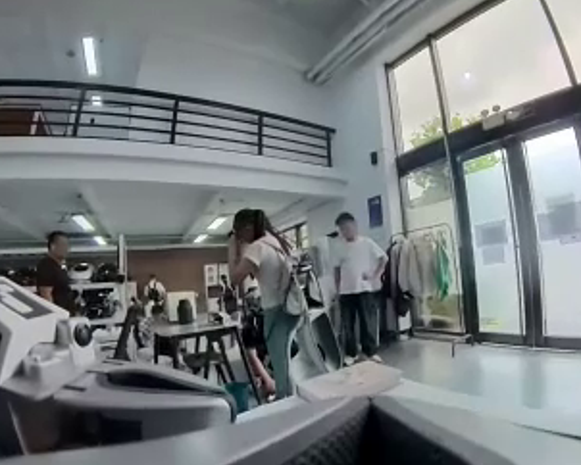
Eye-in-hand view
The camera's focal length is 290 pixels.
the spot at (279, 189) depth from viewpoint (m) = 4.421
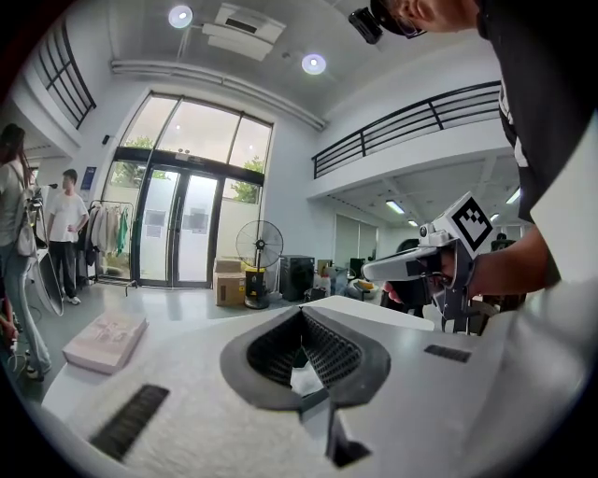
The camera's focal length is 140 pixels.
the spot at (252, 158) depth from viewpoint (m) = 3.298
